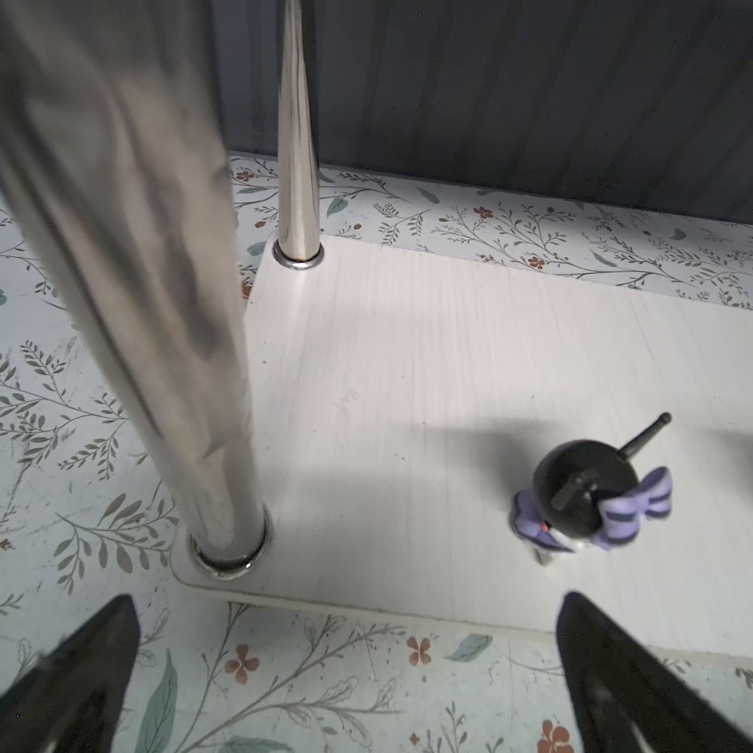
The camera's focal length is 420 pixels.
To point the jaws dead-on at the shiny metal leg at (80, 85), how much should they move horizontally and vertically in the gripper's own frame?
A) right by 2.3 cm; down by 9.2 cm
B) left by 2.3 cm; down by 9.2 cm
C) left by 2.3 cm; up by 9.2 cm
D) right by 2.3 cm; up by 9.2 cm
C) left by 2.3 cm; up by 9.2 cm
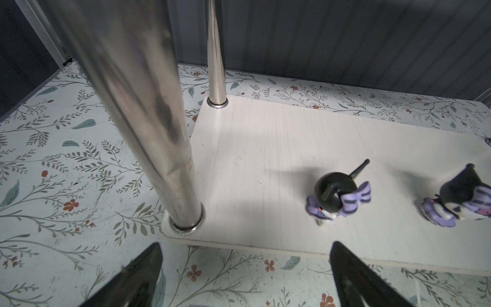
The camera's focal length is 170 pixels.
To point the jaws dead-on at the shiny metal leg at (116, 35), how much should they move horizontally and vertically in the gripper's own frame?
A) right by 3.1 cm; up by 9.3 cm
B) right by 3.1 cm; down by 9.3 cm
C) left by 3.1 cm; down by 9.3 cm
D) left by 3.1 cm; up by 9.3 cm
D) left by 3.1 cm; up by 9.3 cm
